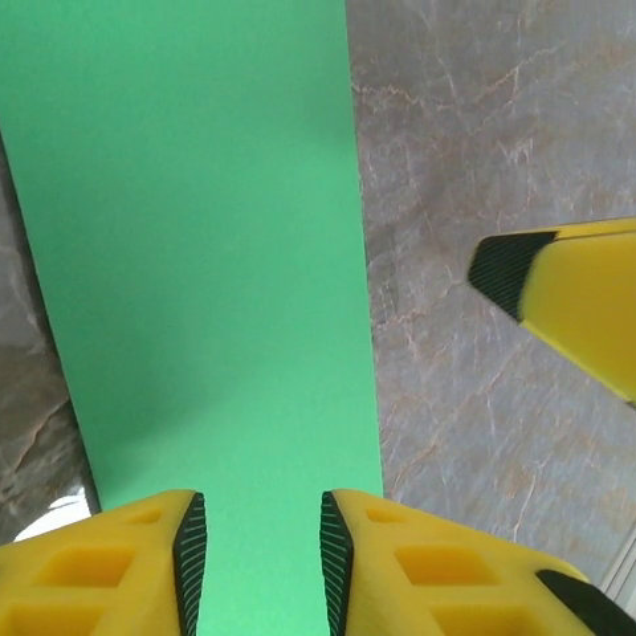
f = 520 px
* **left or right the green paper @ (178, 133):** Left.
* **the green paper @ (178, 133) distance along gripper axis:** 1.7 in.
